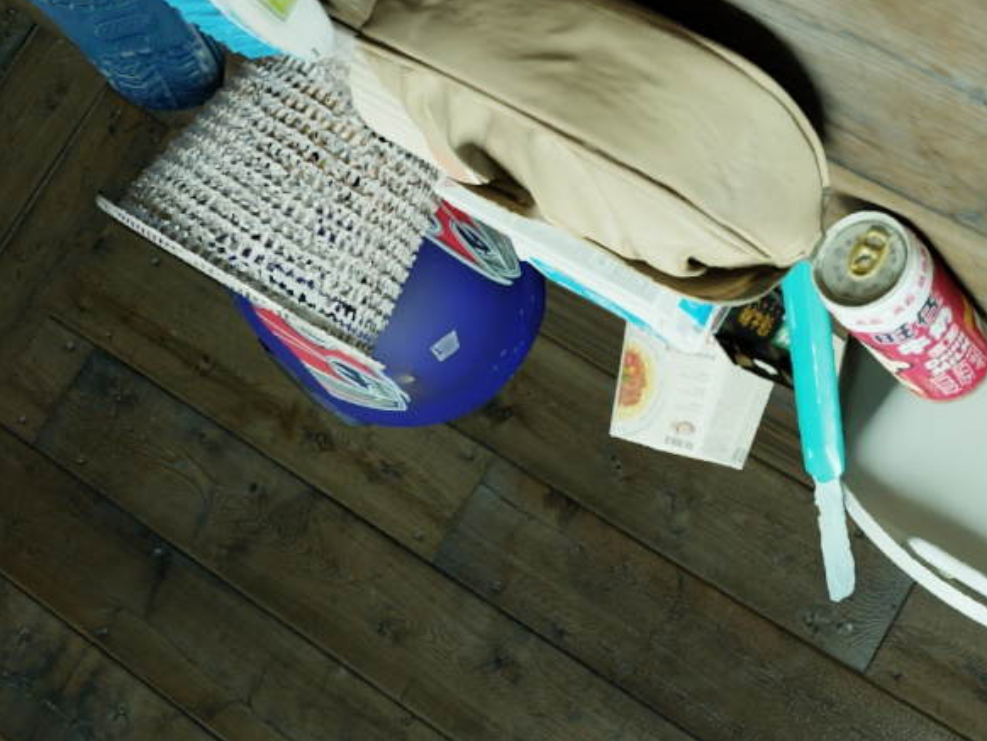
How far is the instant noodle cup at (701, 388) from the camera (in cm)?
110.3
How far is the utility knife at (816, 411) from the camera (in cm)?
84.7
